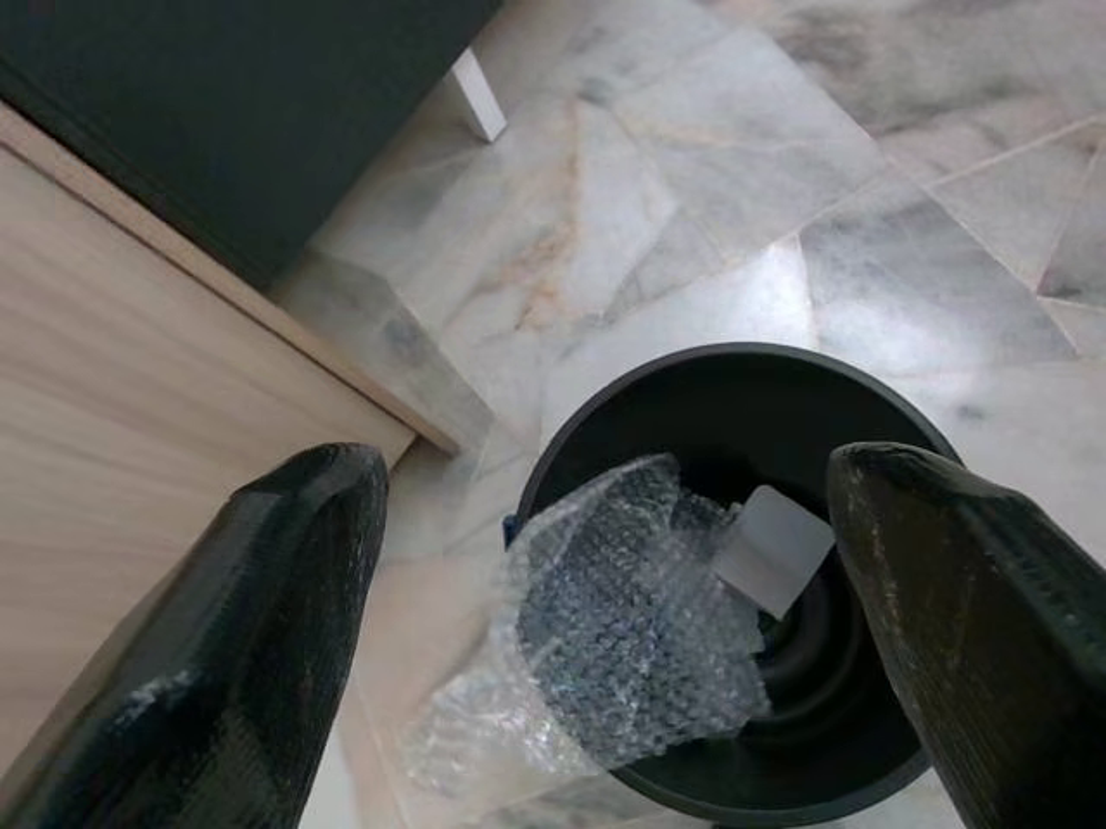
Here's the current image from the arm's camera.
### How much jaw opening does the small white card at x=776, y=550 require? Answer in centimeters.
8.7 centimeters.

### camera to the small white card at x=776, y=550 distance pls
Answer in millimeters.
659 millimeters.

